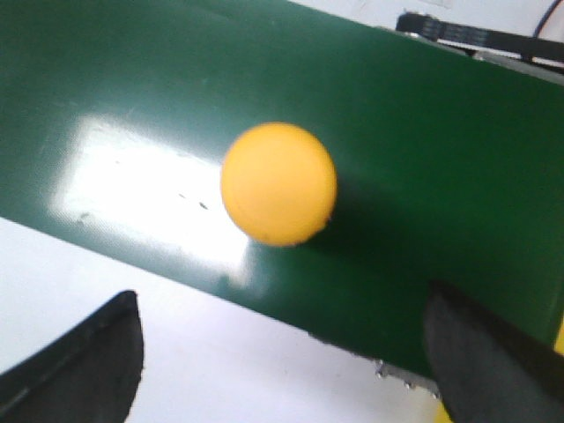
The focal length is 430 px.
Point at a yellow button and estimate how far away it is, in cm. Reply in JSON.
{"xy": [278, 182], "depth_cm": 12.1}
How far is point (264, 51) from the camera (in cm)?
21.4
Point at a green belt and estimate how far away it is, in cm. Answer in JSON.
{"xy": [107, 79], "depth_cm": 21.8}
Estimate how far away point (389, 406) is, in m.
0.275
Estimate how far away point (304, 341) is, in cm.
28.0
